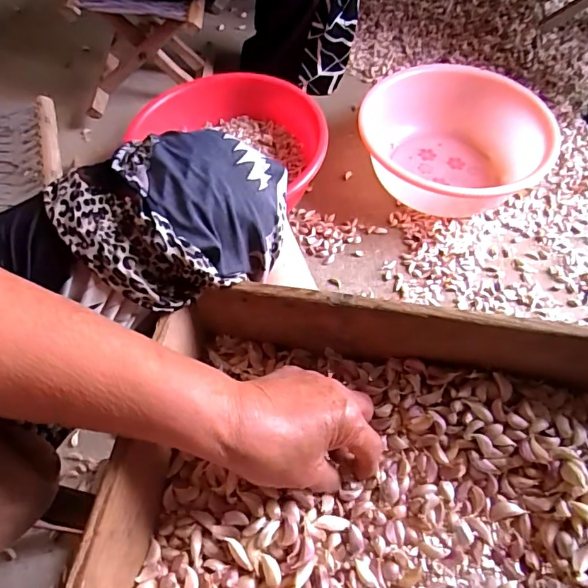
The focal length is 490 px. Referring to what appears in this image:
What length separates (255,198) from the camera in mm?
376

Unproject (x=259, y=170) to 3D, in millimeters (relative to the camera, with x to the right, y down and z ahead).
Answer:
(-27, -99, 389)

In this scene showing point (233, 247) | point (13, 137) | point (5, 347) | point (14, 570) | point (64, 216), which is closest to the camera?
point (5, 347)

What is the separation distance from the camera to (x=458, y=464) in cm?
38.7

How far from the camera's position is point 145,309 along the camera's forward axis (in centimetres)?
35.6

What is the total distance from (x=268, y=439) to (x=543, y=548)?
0.232 meters

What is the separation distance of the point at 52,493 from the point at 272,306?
21.0cm

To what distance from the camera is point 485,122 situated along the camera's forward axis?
101.0 cm

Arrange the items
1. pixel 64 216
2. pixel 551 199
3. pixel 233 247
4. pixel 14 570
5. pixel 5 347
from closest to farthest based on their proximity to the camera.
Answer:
pixel 5 347, pixel 64 216, pixel 233 247, pixel 14 570, pixel 551 199

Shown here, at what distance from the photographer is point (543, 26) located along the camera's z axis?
1.200 meters

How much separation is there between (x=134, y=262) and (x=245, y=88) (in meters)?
0.783

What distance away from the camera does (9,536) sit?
335 millimetres

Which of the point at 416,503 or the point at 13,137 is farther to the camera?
the point at 13,137

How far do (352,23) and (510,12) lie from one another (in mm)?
489

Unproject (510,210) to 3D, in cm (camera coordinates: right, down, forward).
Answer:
(42.2, -16.3, 95.0)

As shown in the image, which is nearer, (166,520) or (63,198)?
(63,198)

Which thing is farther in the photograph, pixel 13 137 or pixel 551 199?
pixel 551 199

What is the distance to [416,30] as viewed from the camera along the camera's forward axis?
4.076 ft

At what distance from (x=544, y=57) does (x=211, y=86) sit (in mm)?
799

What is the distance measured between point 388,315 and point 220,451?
15.8cm

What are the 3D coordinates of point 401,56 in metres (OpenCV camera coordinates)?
(0.269, -0.593, 1.215)

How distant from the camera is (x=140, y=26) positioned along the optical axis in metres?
1.088

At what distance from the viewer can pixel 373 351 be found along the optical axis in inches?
16.59
